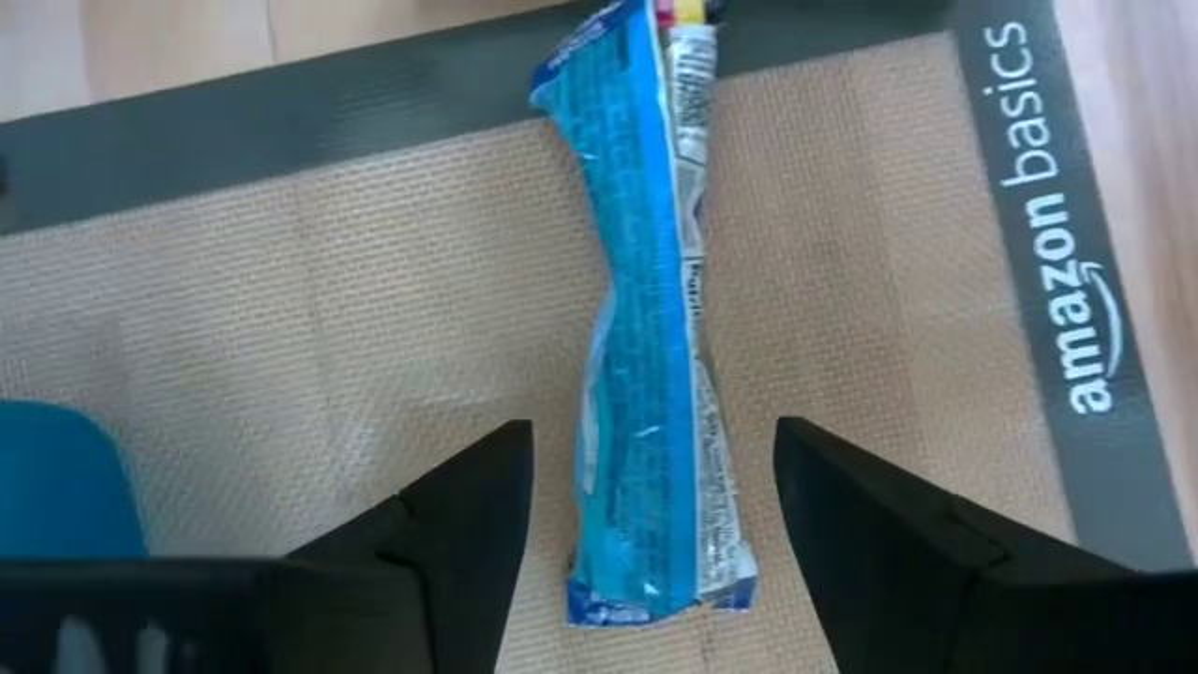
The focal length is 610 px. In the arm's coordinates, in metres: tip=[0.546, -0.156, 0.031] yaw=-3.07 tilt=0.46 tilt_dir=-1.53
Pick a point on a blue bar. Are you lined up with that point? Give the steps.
Blue bar: at (644, 337)
Where the gripper would land: (659, 448)
Error right in the image: about -0.003 m
Error up in the image: about 0.020 m
Image right, in the arm's axes = (cos(yaw), sin(yaw)) = (cos(-3.07), sin(-3.07)) = (-0.997, -0.072)
Image up, in the arm's axes = (-sin(yaw), cos(yaw)) = (0.072, -0.997)
Move = error right * image right + error up * image up = -0.003 * (-0.997, -0.072) + 0.020 * (0.072, -0.997) = (0.004, -0.020) m
Target = tip + move = (0.546, -0.156) + (0.004, -0.020) = (0.550, -0.176) m
Length of the move = sqrt(0.004^2 + (-0.020)^2) = 0.02040 m
Lined up (within 0.02 m)? 0.02040 >= 0.02, so no
